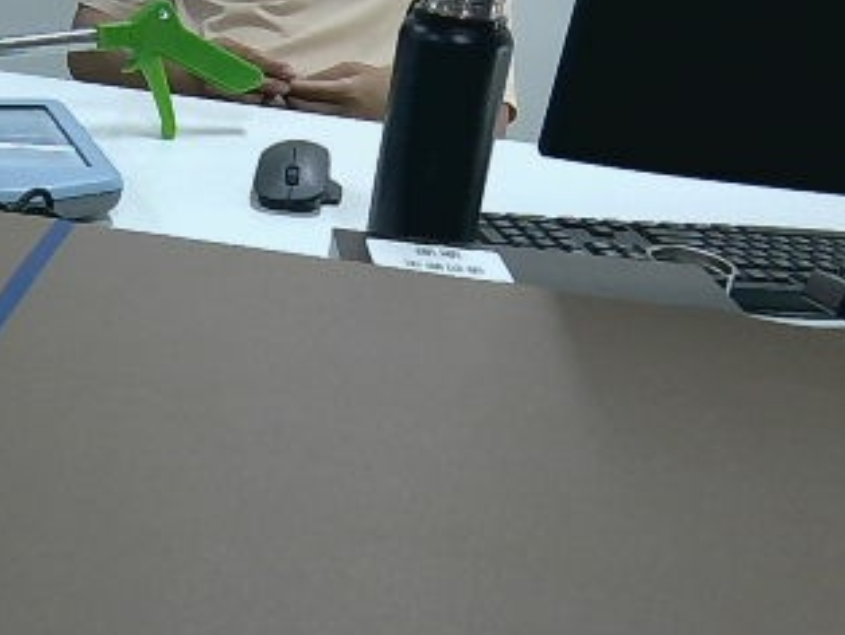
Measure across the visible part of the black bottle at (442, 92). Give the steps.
Real span ≈ 6.9 cm
Edges: (390, 84), (502, 103)
Apparent span = √((502 − 390)² + (103 − 84)²) = 114 px
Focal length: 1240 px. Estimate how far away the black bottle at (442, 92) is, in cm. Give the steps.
Distance from the camera = focal length × real span / apparent span = 1240 × 6.9 / 114 = 75.1 cm
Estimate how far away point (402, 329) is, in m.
0.531
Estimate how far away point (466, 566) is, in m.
0.374
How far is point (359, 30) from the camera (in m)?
1.503
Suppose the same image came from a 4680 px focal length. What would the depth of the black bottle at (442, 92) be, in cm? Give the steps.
Distance from the camera = focal length × real span / apparent span = 4680 × 6.9 / 114 = 283.3 cm
